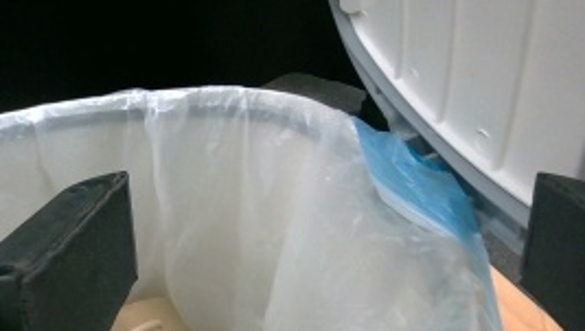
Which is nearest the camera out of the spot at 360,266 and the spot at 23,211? spot at 360,266
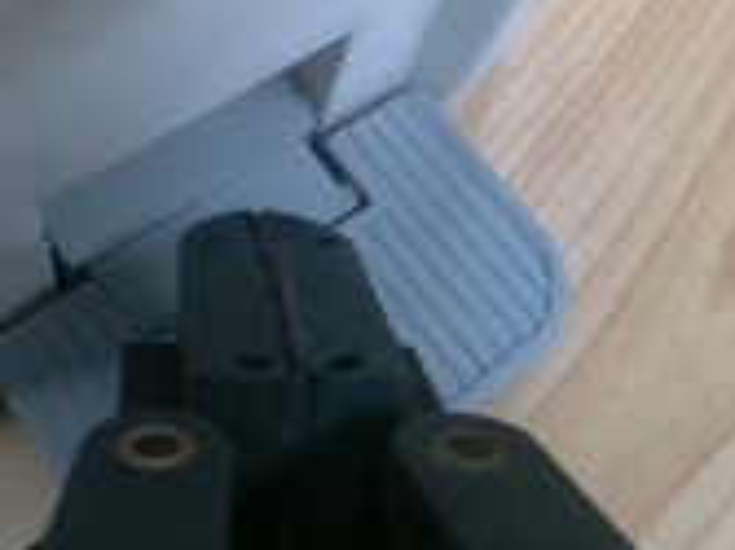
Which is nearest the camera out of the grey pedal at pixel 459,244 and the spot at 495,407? grey pedal at pixel 459,244
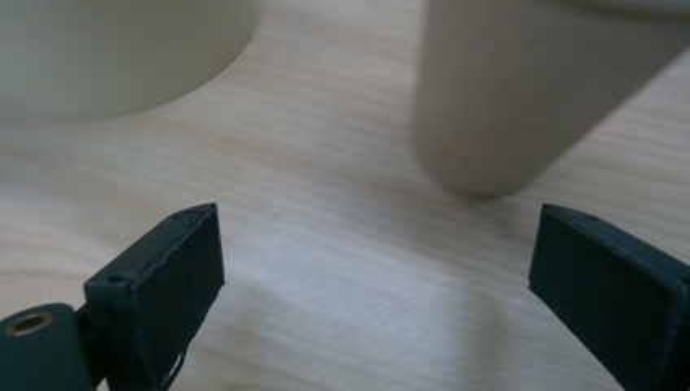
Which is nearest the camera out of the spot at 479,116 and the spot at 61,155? spot at 479,116
